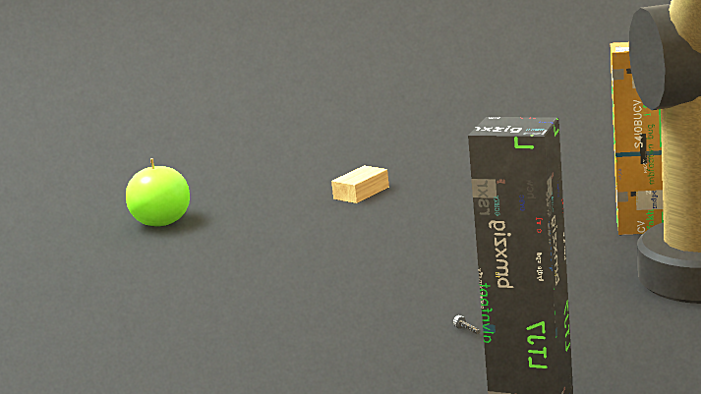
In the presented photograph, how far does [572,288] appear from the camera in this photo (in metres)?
0.999

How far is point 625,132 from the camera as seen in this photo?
3.477ft

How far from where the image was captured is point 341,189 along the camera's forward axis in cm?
124.9

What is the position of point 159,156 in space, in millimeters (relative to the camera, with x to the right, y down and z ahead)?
(-221, -47, 1467)

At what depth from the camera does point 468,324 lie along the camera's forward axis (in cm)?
94.1

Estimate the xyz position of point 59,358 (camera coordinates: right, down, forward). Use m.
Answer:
(-0.225, 0.124, 0.979)

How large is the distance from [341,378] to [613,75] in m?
0.356

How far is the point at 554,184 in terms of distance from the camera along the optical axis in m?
0.742

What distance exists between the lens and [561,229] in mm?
763

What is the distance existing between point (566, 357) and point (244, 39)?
1.347 meters

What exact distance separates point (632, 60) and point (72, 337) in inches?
19.36

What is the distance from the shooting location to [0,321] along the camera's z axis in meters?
1.058

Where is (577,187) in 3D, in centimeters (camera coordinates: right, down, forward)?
(22.1, -1.0, 122.0)

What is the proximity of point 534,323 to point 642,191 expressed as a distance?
1.164 feet

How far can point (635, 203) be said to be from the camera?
108.0 cm

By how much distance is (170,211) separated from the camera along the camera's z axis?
121.6 cm
